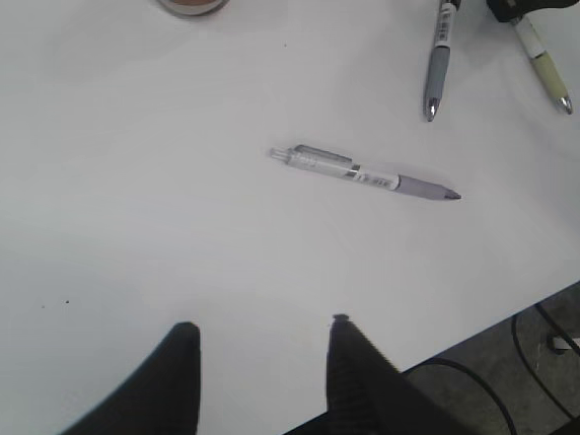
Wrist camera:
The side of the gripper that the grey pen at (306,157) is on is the right.
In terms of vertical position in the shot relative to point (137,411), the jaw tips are further up.
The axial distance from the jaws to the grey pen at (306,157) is 0.221 m.
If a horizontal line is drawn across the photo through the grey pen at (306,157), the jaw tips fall below it.
